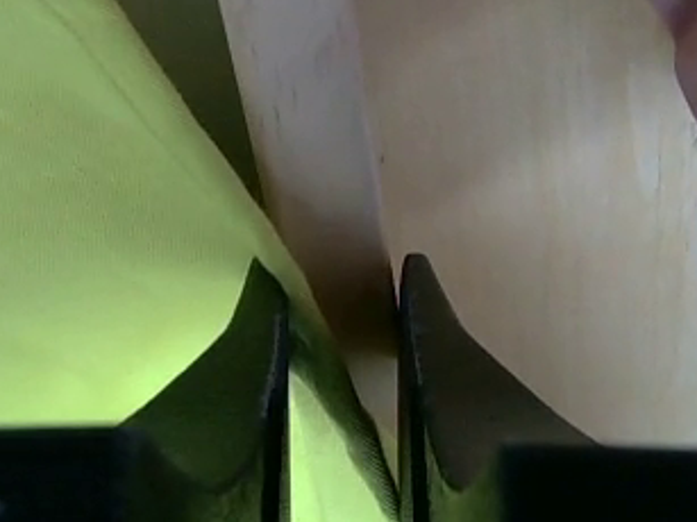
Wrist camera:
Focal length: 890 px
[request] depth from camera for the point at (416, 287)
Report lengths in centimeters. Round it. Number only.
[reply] 13
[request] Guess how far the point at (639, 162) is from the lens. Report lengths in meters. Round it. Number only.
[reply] 0.19
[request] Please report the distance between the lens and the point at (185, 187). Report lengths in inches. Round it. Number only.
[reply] 6
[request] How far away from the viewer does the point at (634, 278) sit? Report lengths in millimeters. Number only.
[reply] 207
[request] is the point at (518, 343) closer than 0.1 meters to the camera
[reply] no
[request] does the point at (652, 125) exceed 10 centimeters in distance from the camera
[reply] yes
